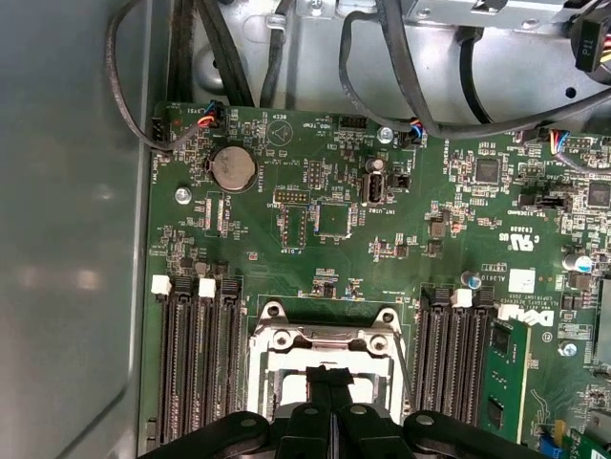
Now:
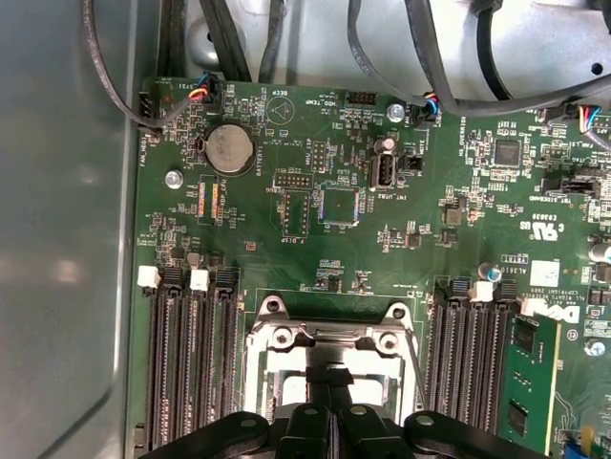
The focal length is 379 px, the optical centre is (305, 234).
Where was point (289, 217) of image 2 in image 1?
[288, 230]
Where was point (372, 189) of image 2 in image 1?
[364, 204]
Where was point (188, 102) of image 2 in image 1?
[197, 128]
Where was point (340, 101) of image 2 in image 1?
[334, 124]
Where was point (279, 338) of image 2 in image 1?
[279, 340]
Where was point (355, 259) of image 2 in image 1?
[348, 268]
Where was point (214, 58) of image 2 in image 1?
[219, 83]
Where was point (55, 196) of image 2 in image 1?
[82, 216]
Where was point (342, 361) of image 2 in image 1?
[335, 361]
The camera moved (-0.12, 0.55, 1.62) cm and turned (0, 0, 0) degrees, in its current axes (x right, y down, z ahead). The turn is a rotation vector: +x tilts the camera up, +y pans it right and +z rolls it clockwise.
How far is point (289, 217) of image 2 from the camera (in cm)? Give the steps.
Same point in image 1: (288, 230)
Lens distortion: small
Corrected for the turn = (288, 230) rotated by (0, 0, 0) degrees = (288, 230)
Disparity in y = 230 - 217 = 13 px
Pixels from centre = 230 - 234 = -4 px
Depth = (focal length · move down - pixels from centre · move ahead) / disparity = (379 · 0.55 - (-4) · 1.62) / 13 = (208.45 - (-6.48)) / 13 = 214.93 / 13 = 16.5 cm
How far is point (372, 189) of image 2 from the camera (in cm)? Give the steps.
Same point in image 1: (364, 204)
Lens distortion: small
Corrected for the turn = (364, 204) rotated by (0, 0, 0) degrees = (364, 204)
Disparity in y = 204 - 189 = 15 px
Pixels from centre = 204 - 234 = -30 px
Depth = (focal length · move down - pixels from centre · move ahead) / disparity = (379 · 0.55 - (-30) · 1.62) / 15 = (208.45 - (-48.6)) / 15 = 257.05 / 15 = 17.1 cm
